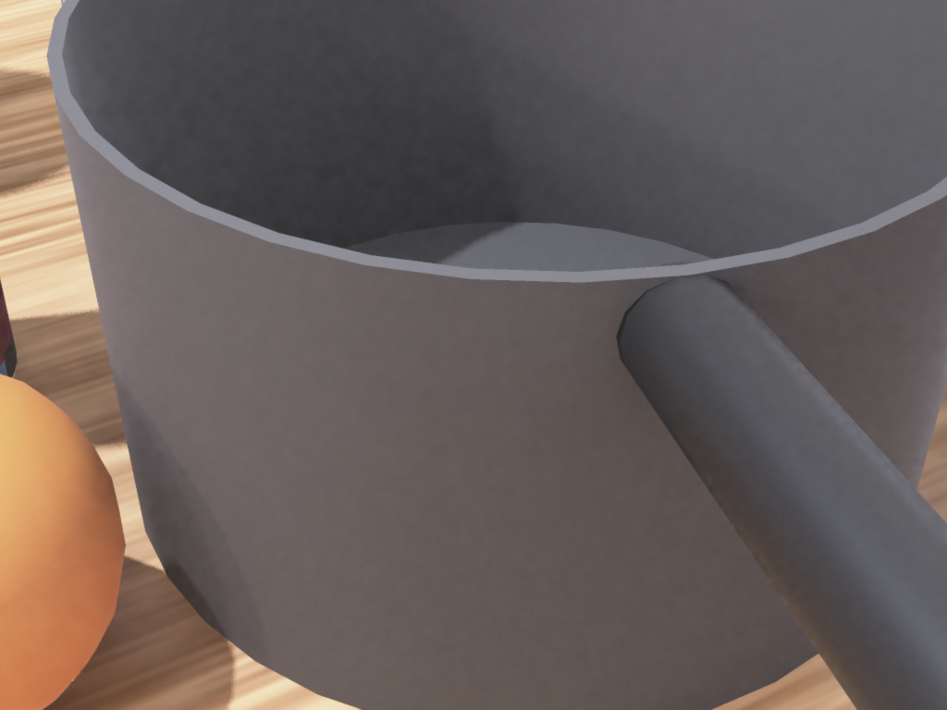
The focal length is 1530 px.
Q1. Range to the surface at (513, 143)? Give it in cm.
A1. 44.8 cm

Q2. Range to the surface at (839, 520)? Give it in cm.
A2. 18.3 cm

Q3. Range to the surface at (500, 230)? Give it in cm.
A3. 46.0 cm

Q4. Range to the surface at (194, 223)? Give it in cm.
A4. 25.9 cm

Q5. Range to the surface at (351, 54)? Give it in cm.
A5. 41.9 cm

